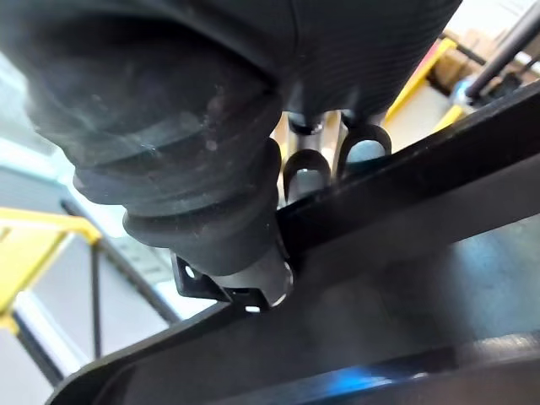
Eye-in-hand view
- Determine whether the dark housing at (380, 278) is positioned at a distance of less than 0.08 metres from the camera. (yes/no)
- no
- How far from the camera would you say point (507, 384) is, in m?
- roughly 0.097 metres
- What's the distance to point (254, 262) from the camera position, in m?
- roughly 0.090 metres
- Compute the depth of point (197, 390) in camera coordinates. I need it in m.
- roughly 0.140 metres
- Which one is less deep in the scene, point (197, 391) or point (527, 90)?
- point (527, 90)
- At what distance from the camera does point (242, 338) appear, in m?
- roughly 0.132 metres
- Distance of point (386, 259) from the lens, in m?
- roughly 0.117 metres
